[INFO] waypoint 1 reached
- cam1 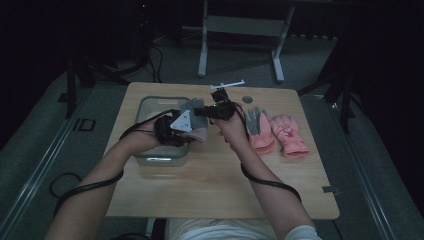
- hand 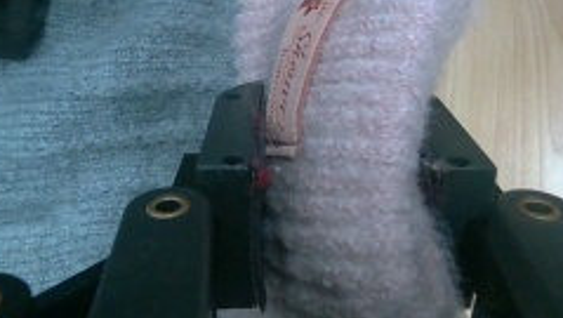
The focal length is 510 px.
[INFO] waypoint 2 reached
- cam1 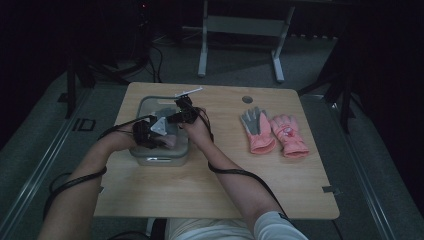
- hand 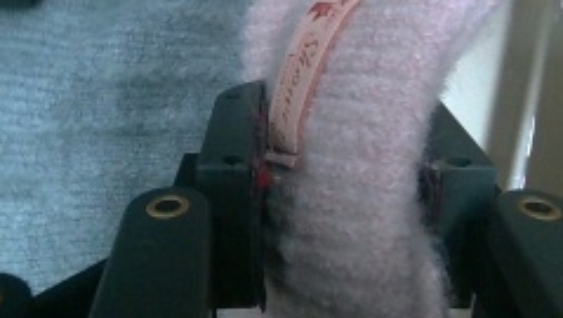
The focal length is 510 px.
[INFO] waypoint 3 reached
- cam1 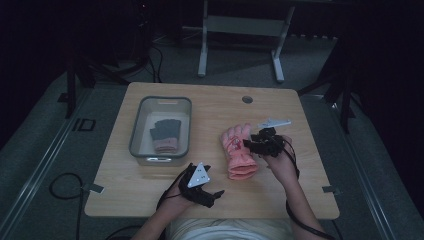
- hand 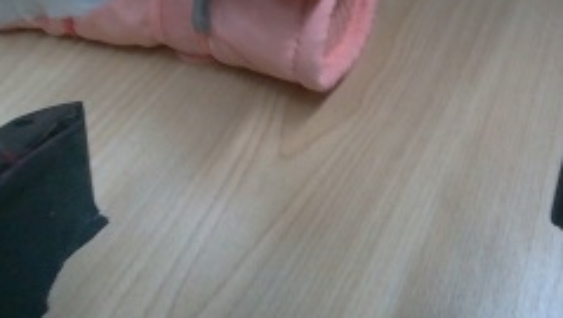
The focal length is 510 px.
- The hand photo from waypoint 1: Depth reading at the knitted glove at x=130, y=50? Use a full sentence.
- From where the picture was taken, the knitted glove at x=130, y=50 is about 12.1 cm away.
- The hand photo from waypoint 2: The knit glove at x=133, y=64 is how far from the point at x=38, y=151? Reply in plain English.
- Straight-line distance, the point at x=38, y=151 to the knit glove at x=133, y=64: 2.7 cm.
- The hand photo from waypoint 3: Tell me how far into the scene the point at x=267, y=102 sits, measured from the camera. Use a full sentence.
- Relative to the camera, the point at x=267, y=102 sits at a depth of 17.6 cm.
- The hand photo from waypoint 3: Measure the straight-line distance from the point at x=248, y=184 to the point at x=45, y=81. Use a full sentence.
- A string stretched from the point at x=248, y=184 to the point at x=45, y=81 would measure 9.0 cm.
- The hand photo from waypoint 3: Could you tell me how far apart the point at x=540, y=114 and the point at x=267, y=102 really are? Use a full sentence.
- Measured in 3D, the distance from the point at x=540, y=114 to the point at x=267, y=102 is 9.1 cm.
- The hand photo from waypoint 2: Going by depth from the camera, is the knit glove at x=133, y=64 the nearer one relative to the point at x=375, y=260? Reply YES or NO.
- NO.
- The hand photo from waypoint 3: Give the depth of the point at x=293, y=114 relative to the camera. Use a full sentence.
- In camera coordinates, the point at x=293, y=114 has a depth of 17.2 cm.
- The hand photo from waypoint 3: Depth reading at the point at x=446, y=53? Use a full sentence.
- The point at x=446, y=53 appears at a camera distance of 18.9 cm.
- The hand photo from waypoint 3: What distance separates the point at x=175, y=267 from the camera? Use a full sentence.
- The photo places the point at x=175, y=267 at a depth of 14.0 cm.
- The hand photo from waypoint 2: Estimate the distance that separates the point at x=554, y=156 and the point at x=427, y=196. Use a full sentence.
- The point at x=554, y=156 and the point at x=427, y=196 are 9.3 cm apart.
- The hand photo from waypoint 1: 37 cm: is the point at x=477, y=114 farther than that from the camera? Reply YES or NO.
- NO.
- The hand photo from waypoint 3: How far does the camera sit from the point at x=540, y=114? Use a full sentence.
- The point at x=540, y=114 is at a depth of 17.0 cm.
